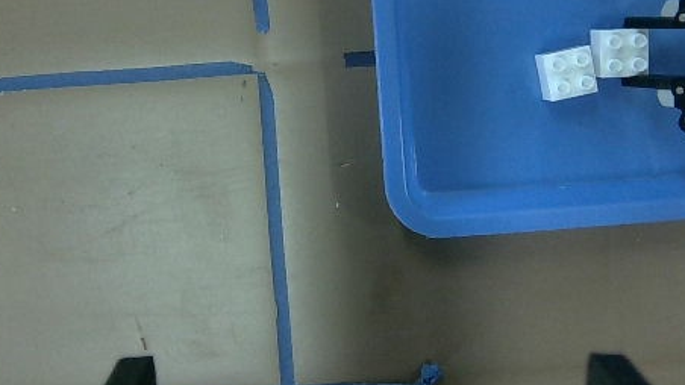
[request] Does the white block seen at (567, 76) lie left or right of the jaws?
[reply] Right.
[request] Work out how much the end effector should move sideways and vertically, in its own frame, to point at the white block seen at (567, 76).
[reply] 5.9 inches to the right, 1.8 inches up.
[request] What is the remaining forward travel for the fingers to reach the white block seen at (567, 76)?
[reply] 12.6 inches.
